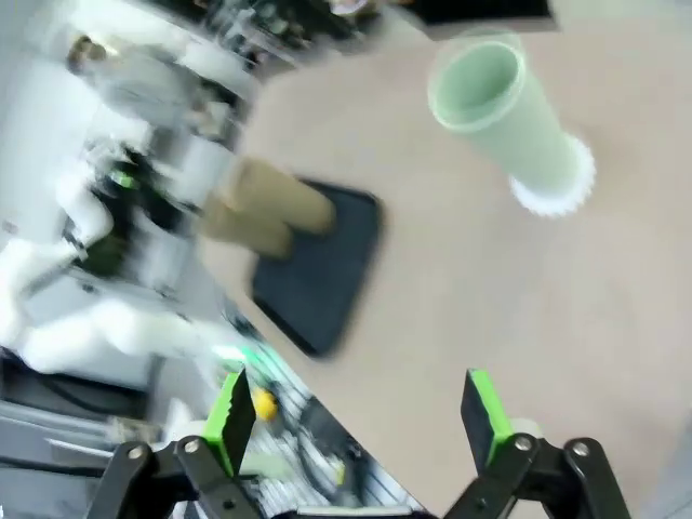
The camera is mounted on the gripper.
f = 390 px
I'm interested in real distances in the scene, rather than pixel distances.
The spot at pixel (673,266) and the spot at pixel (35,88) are 4.533 meters apart.
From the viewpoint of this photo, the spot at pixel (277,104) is 0.963 meters away.
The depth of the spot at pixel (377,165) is 0.596 meters.
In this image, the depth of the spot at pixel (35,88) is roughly 2.678 meters.
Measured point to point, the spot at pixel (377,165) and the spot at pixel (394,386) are 0.331 meters apart.
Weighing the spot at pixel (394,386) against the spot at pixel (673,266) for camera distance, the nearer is the spot at pixel (673,266).
